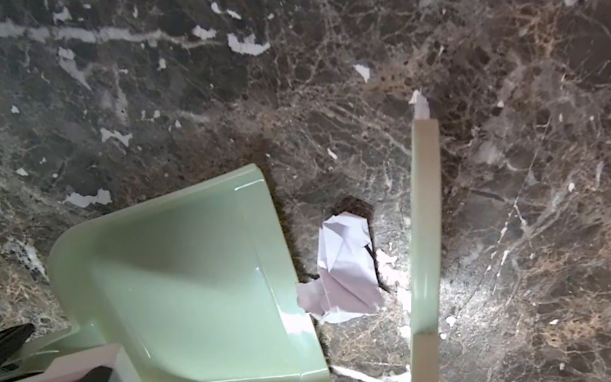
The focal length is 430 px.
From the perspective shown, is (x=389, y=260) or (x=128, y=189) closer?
(x=389, y=260)

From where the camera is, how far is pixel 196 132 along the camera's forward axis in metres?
0.260

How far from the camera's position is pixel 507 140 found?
7.67 inches

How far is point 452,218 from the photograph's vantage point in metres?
0.213

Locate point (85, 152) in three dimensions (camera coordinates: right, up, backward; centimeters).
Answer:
(-11.6, 1.6, -29.1)

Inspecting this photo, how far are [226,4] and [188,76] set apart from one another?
0.128 ft

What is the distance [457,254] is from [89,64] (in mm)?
212

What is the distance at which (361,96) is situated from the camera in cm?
21.9

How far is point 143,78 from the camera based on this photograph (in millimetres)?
264

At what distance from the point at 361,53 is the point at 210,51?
0.076m

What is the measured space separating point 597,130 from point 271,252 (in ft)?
0.591

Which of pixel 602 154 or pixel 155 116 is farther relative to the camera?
pixel 155 116

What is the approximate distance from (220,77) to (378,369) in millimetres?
172

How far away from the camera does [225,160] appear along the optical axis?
0.845ft

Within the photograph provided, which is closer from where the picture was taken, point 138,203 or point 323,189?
point 323,189

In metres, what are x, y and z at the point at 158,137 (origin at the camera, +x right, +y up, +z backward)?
(-0.074, 0.023, -0.270)

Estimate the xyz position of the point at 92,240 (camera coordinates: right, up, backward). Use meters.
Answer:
(-0.120, -0.031, -0.295)

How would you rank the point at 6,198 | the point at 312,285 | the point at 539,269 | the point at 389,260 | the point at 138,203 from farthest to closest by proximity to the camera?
the point at 6,198 → the point at 138,203 → the point at 312,285 → the point at 389,260 → the point at 539,269

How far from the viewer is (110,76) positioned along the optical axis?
0.272 meters

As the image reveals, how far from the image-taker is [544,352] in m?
0.206

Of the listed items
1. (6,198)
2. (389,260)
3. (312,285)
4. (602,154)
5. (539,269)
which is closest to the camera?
(602,154)

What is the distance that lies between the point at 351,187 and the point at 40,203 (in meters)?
0.196

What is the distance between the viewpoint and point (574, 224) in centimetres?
18.8
